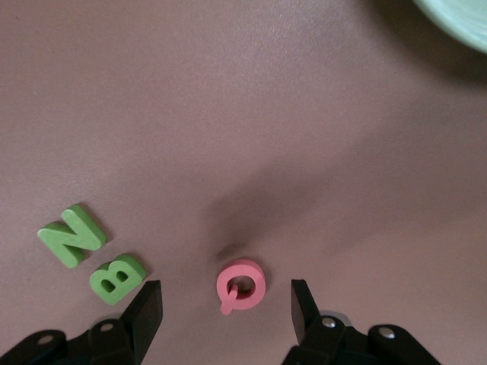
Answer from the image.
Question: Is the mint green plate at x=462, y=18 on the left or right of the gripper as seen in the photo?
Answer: right

